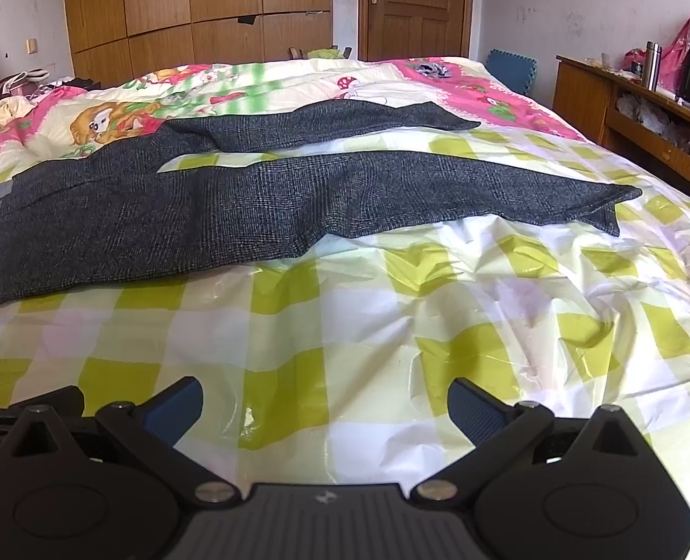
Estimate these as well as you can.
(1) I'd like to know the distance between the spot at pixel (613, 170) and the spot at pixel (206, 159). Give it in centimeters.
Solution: 65.3 centimeters
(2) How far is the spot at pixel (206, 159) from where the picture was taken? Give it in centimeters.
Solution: 44.9 centimeters
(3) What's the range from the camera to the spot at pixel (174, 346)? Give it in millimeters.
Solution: 227 millimeters
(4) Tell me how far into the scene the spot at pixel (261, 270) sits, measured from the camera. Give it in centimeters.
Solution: 28.7 centimeters
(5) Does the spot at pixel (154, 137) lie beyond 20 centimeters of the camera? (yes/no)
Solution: yes
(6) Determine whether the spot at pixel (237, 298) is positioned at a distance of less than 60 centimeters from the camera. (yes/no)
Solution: yes
